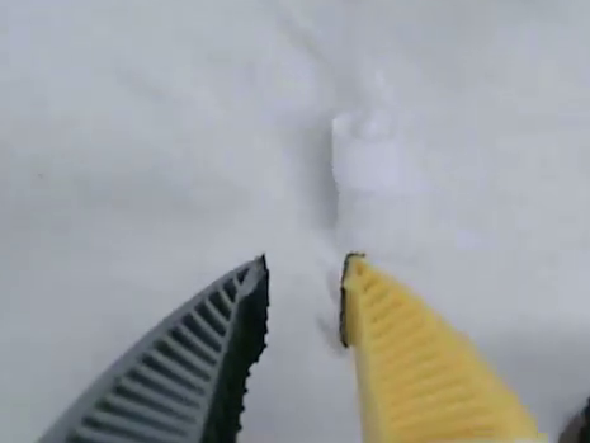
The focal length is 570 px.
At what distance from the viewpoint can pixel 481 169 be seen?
18.7 cm

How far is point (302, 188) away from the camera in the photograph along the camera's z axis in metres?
0.190

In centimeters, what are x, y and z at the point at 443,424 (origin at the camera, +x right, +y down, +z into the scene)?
(2.2, 3.0, 8.7)

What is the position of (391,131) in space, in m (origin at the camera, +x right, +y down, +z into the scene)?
(0.031, -0.029, 0.179)

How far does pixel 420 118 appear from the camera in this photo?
0.582 feet

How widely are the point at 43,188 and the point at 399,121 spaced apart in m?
0.119

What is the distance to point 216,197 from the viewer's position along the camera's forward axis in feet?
0.639

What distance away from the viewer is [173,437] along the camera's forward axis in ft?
0.281

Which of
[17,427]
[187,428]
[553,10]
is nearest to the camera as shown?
[187,428]

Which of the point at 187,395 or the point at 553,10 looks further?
the point at 553,10

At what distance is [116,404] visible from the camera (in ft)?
0.300

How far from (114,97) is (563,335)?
185 millimetres

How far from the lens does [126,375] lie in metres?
0.097

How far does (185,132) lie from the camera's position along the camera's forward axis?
0.185 m

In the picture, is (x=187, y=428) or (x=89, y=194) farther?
(x=89, y=194)

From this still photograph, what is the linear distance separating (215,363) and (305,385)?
13.7cm

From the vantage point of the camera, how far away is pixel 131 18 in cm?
17.0

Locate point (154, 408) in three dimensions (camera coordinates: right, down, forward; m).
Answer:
(-0.022, 0.028, 0.091)

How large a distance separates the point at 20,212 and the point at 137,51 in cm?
7.0

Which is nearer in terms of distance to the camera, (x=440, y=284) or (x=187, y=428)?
(x=187, y=428)

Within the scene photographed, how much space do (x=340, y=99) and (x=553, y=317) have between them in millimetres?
120

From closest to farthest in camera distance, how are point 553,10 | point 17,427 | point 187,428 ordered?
point 187,428 < point 553,10 < point 17,427

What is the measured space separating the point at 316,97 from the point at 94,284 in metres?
0.107
